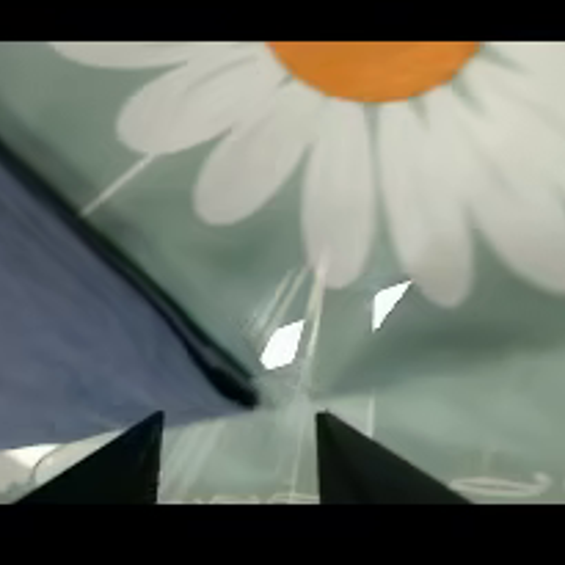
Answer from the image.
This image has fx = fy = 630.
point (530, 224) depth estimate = 5 in.
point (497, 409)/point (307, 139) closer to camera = Point (307, 139).
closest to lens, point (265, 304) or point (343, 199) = Point (343, 199).
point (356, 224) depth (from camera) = 5 in.
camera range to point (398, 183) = 5 in.
